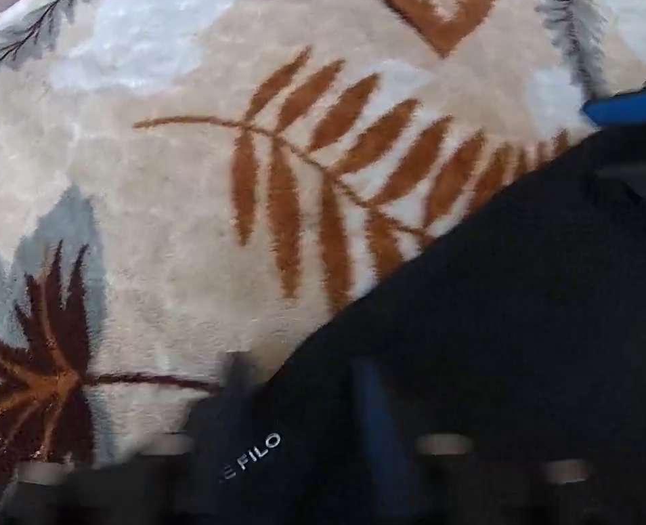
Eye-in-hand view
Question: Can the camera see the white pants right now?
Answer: No.

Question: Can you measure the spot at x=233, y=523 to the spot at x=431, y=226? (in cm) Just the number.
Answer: 11.6

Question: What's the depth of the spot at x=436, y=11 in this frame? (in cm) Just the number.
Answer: 20.3

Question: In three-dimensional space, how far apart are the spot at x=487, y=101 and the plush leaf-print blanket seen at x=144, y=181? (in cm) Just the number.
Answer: 15.4

